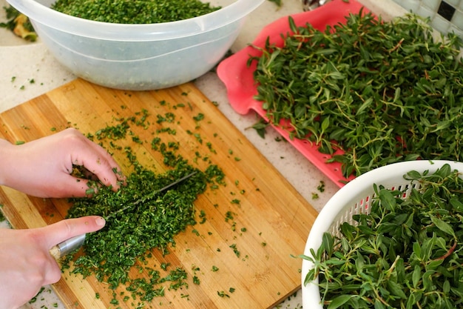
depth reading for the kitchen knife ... 97.0 centimeters.
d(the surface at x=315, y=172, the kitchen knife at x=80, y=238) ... 33.2 centimeters.
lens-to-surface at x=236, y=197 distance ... 108.2 centimeters.
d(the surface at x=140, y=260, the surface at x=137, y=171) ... 12.7 centimeters.
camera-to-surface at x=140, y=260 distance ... 101.7 centimeters.
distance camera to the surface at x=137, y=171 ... 108.6 centimeters.
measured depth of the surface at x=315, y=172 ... 112.2 centimeters.
